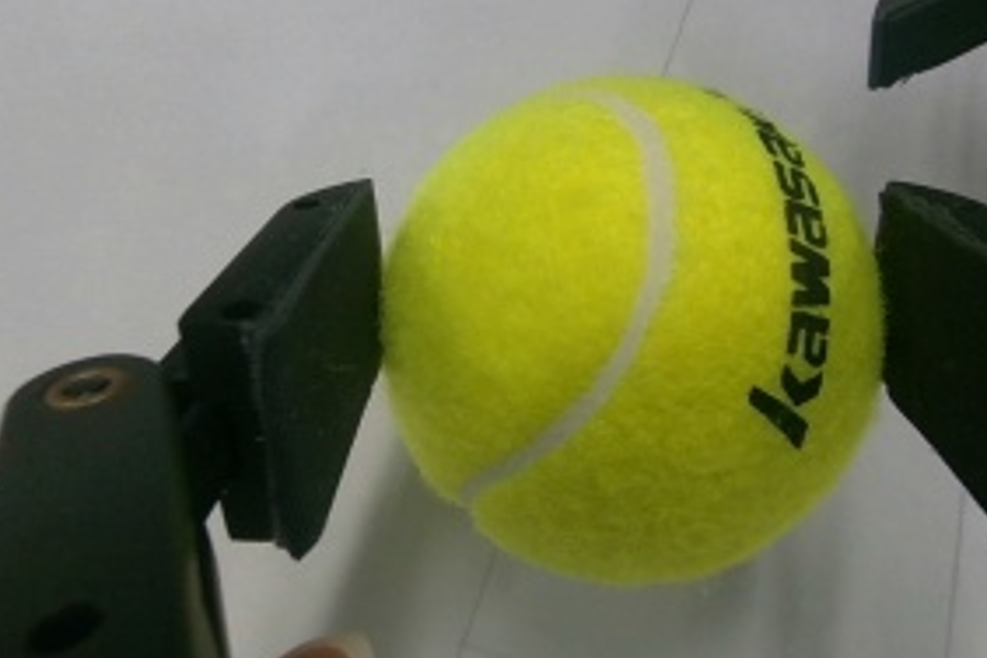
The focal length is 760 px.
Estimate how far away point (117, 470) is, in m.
0.058
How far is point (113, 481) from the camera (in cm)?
5.7
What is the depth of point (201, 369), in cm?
7.0
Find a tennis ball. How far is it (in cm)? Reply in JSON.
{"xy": [631, 306], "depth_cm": 6.7}
